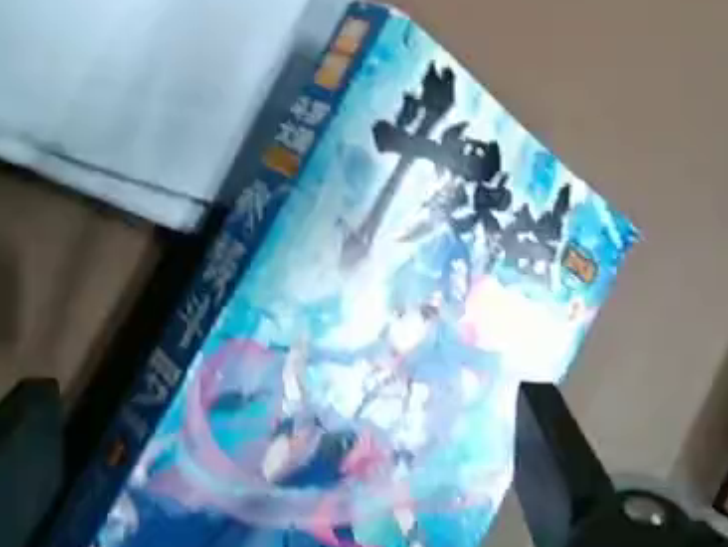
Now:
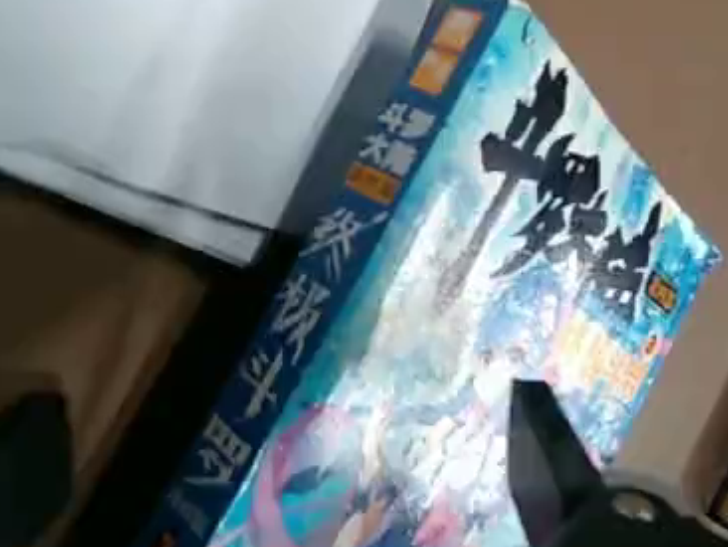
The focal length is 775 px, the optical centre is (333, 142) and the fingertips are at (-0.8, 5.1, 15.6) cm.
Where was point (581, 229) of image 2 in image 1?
[486, 205]
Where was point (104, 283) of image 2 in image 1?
[71, 244]
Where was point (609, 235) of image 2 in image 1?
[516, 211]
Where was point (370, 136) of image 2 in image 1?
[283, 123]
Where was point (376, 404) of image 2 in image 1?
[292, 344]
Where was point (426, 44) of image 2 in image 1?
[328, 48]
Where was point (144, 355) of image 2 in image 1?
[110, 302]
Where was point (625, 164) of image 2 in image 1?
[526, 149]
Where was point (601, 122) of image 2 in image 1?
[497, 113]
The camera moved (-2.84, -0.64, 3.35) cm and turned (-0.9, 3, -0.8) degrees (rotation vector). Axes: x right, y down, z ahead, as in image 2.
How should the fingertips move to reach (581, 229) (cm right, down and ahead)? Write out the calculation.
Match in image 1: (486, 205)
Lens distortion: small
With the camera's turn undone = (486, 205) rotated by (0.9, -3, 0.8) degrees = (443, 194)
Disparity in x = 443 - 581 = -138 px
Pixels from centre = 443 - 333 = 110 px
Depth = (focal length * move right - pixels from centre * move ahead) / disparity = (775 * (-2.84) - 110 * 3.35) / (-138) = (-2201 - 368.5) / (-138) = -2569.5 / (-138) = 18.6 cm
Right of the camera = (x - centre x) * depth / focal length = (581 - 333) * 18.6 / 775 = 6.0 cm
Down from the camera = (y - centre y) * depth / focal length = (229 - 142) * 18.6 / 775 = 2.1 cm
From the fingertips = (right, down, depth) - fingertips = (6.0, 2.1, 18.6) - (-0.8, 5.1, 15.6) = (6.8, -3.0, 3.0) cm
If I closed now, would that point be between the fingertips? no
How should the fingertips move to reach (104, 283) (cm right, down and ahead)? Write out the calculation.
Match in image 1: (71, 244)
Lens distortion: small
With the camera's turn undone = (71, 244) rotated by (0.9, -3, 0.8) degrees = (24, 229)
Disparity in x = 24 - 104 = -80 px
Pixels from centre = 24 - 333 = -309 px
Depth = (focal length * move right - pixels from centre * move ahead) / disparity = (775 * (-2.84) - (-309) * 3.35) / (-80) = (-2201 - (-1035.15)) / (-80) = -1165.85 / (-80) = 14.6 cm
Right of the camera = (x - centre x) * depth / focal length = (104 - 333) * 14.6 / 775 = -4.3 cm
Down from the camera = (y - centre y) * depth / focal length = (283 - 142) * 14.6 / 775 = 2.7 cm
From the fingertips = (right, down, depth) - fingertips = (-4.3, 2.7, 14.6) - (-0.8, 5.1, 15.6) = (-3.5, -2.4, -1.0) cm
If I closed now, would that point be between the fingertips? no
